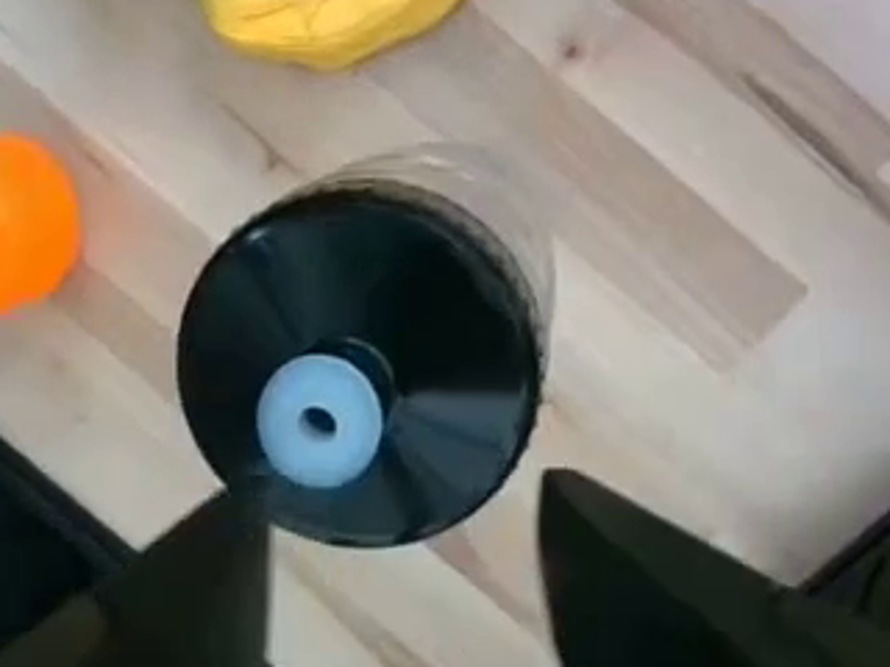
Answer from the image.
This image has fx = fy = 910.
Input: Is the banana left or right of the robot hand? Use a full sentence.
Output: To bring the tool in line with the banana, nudge it left.
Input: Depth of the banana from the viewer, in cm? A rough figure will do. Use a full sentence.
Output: The estimated depth of the banana from the camera is 31 centimeters.
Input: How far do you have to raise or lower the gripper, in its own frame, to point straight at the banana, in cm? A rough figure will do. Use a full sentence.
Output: In the gripper frame, the vertical correction needed to align with the banana is 6 centimeters up.
